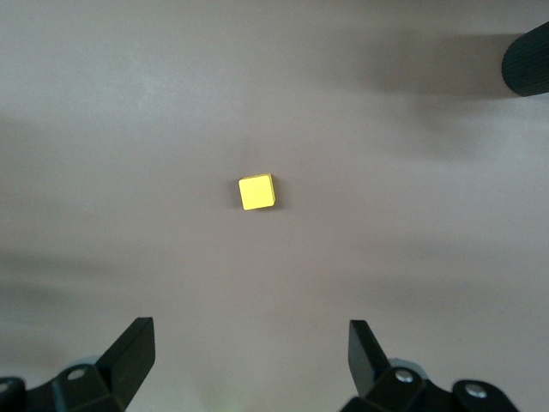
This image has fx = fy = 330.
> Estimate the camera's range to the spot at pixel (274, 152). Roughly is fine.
57cm
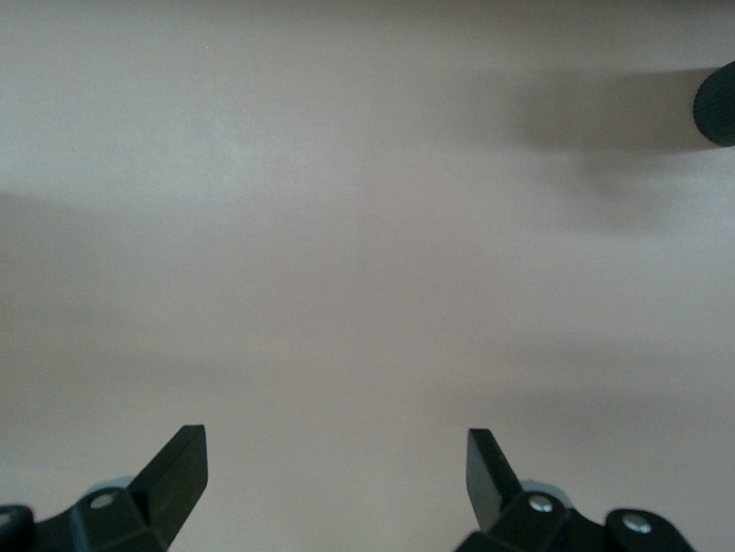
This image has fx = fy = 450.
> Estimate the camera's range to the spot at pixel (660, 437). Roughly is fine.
59cm
